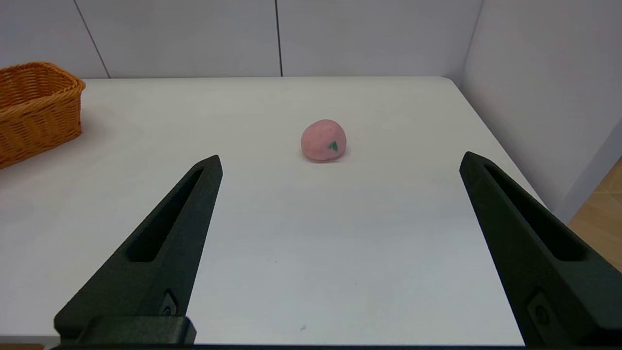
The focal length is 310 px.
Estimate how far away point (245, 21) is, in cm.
59.4
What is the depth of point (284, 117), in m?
0.528
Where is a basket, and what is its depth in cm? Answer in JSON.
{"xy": [34, 112], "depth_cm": 42.5}
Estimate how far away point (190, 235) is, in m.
0.093
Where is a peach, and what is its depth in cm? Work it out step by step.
Position in the image: (323, 139)
Endpoints: (301, 147), (345, 135)
Size in the image = sqrt((345 - 301)^2 + (147 - 135)^2) = 46 px
Actual size ≈ 6.2 cm
Depth = focal length * actual size / size in the image = 310 * 6.2 / 46 = 41.8 cm
